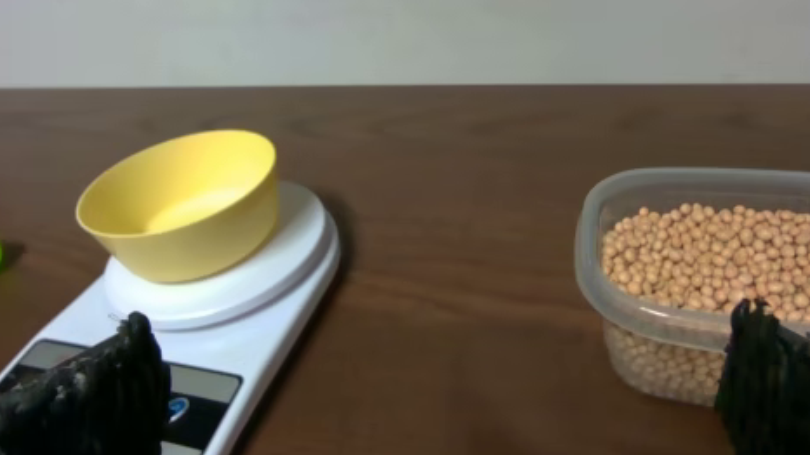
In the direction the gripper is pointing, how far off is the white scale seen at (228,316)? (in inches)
6.8

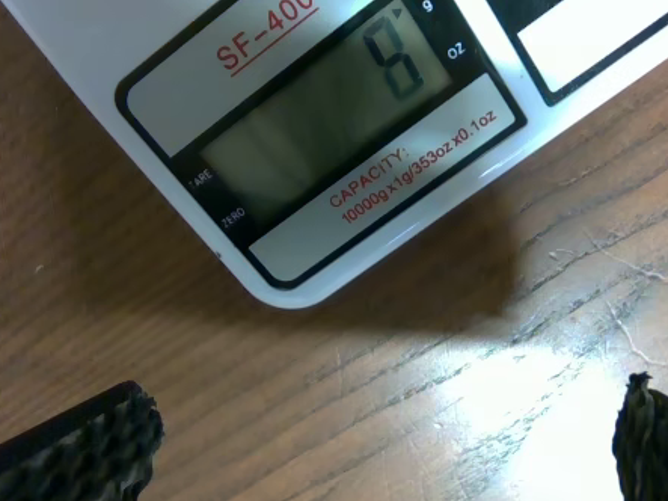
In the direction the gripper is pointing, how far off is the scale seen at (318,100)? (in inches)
1.3

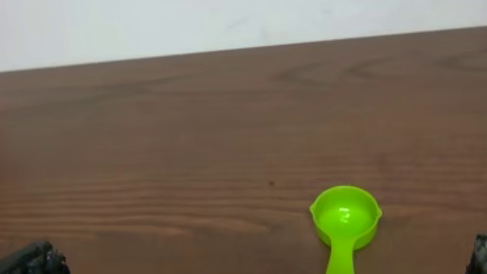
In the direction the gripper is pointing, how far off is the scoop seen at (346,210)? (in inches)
6.9

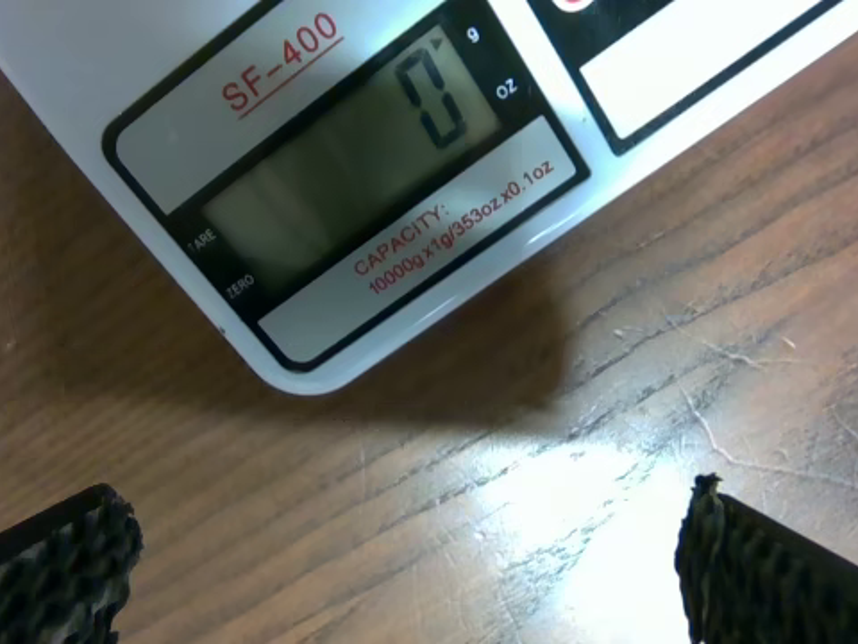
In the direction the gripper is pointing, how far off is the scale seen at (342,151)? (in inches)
1.3

